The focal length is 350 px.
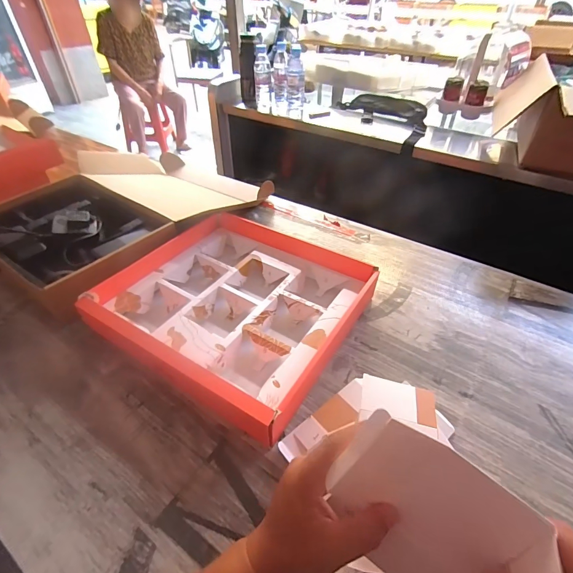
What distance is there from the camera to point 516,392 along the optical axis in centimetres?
49.8

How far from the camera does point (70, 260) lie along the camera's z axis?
647mm

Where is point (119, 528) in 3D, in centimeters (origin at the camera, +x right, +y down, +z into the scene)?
(-18.3, 26.6, 38.0)

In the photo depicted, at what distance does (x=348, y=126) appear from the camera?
1.13 meters

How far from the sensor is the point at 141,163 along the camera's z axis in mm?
977

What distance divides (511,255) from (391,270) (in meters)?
0.69

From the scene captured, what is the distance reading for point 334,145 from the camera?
159.2 centimetres

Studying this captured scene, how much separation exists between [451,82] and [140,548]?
4.618 ft

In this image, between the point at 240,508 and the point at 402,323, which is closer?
the point at 240,508

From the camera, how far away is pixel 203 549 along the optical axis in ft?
1.20

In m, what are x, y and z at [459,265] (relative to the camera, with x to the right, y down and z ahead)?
(0.362, -0.044, 0.724)

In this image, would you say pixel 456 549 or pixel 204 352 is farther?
pixel 204 352

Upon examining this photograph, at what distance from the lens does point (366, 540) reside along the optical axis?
26.7 centimetres

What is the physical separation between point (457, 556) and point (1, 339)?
700 mm

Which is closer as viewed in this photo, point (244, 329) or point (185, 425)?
point (185, 425)

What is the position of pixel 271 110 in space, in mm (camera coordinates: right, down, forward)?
(-56, -650, 1277)

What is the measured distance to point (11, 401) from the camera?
0.50 m

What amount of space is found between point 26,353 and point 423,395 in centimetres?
59.5

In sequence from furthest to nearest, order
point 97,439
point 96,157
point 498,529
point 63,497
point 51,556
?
point 96,157 > point 97,439 > point 63,497 > point 51,556 > point 498,529

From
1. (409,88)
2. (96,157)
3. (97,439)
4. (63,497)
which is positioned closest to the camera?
(63,497)

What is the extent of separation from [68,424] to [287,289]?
0.38 m

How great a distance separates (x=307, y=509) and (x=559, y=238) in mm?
1138

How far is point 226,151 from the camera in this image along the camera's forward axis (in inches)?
57.08
